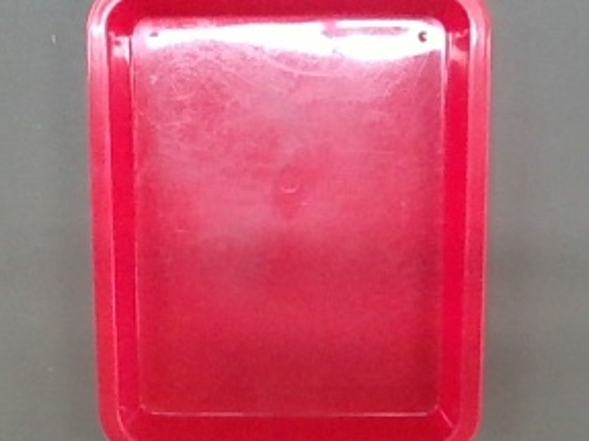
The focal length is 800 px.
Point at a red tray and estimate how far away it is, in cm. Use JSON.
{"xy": [290, 126], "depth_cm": 55.4}
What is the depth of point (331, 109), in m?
0.552
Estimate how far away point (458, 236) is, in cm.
54.6
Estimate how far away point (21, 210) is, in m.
0.565
